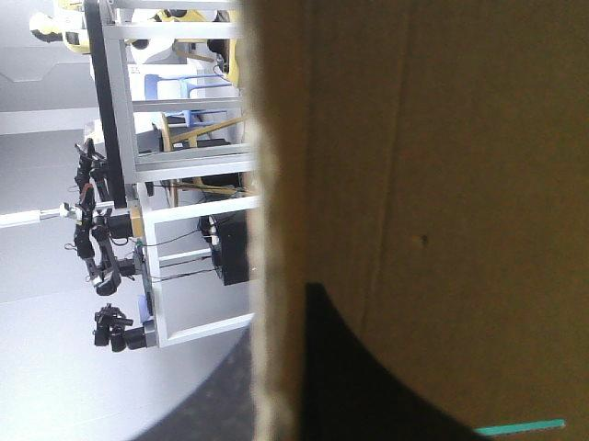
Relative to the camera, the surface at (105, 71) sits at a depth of 1.6 metres.
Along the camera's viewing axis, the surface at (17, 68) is 4.4 metres out.
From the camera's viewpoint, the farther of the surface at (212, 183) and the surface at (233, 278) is the surface at (212, 183).
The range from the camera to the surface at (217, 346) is 2.9 metres.
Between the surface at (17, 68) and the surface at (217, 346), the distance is 3.5 metres.
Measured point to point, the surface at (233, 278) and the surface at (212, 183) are 1.5 metres apart.
